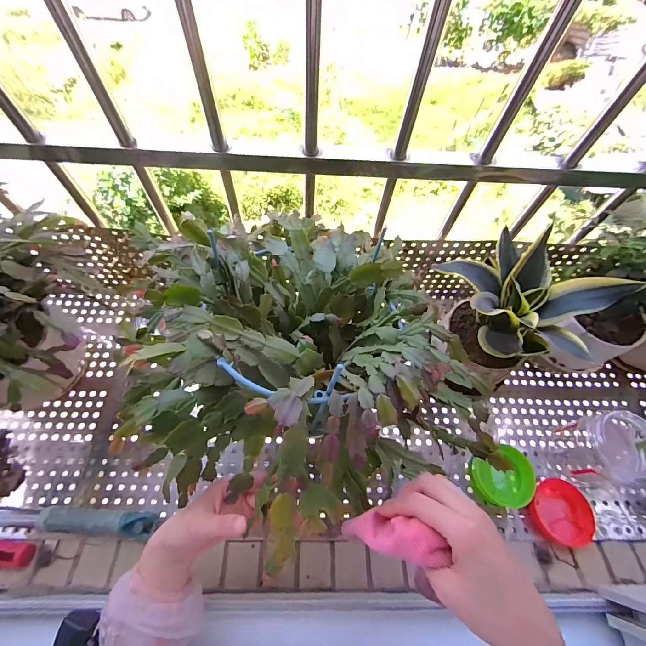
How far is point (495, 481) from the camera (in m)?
0.51
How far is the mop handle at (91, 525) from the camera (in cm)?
45.7
